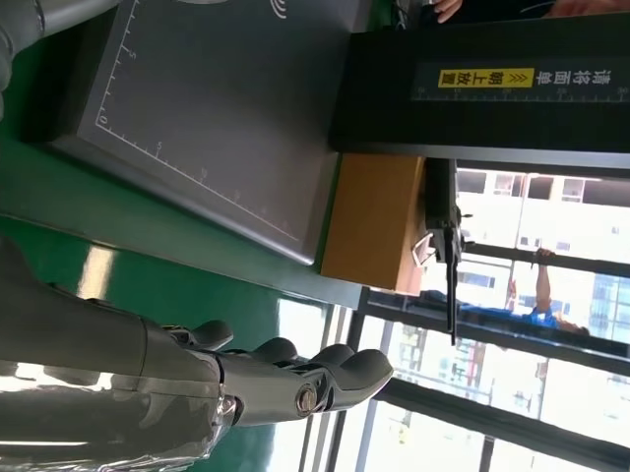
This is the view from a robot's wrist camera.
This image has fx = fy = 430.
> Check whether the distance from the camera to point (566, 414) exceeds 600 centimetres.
no
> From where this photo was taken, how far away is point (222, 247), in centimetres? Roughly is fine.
40 centimetres
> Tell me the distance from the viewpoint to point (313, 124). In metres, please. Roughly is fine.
0.48 metres
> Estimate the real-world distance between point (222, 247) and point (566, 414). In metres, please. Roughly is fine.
2.69 metres
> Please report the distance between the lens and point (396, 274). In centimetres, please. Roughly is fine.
60 centimetres
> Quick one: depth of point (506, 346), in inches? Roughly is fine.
103 inches
